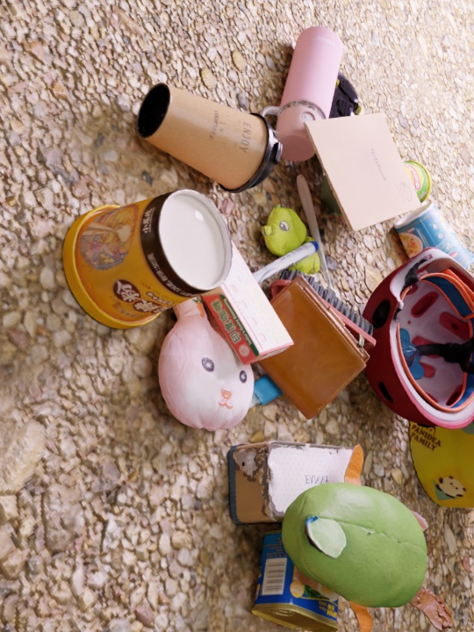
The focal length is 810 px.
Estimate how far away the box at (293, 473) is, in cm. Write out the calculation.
Edge pixels: (227, 470), (363, 464)
Actual size across the view ~ 15.1 cm
Size in the image = sqrt((363 - 227)**2 + (470 - 464)**2) = 136 px
Distance from the camera = focal length * actual size / size in the image = 810 * 15.1 / 136 = 89.9 cm
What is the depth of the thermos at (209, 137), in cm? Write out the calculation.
Edge pixels: (146, 93), (272, 170)
Actual size across the view ~ 15.8 cm
Size in the image = sqrt((272 - 146)**2 + (170 - 93)**2) = 148 px
Distance from the camera = focal length * actual size / size in the image = 810 * 15.8 / 148 = 86.5 cm
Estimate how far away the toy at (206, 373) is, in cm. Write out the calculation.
Edge pixels: (193, 299), (193, 428)
Actual size across the view ~ 13.0 cm
Size in the image = 428 - 299 = 129 px
Distance from the camera = focal length * actual size / size in the image = 810 * 13.0 / 129 = 81.6 cm
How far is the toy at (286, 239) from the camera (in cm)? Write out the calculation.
Edge pixels: (278, 205), (308, 274)
Actual size across the view ~ 9.3 cm
Size in the image = sqrt((308 - 278)**2 + (274 - 205)**2) = 75 px
Distance from the camera = focal length * actual size / size in the image = 810 * 9.3 / 75 = 100.4 cm
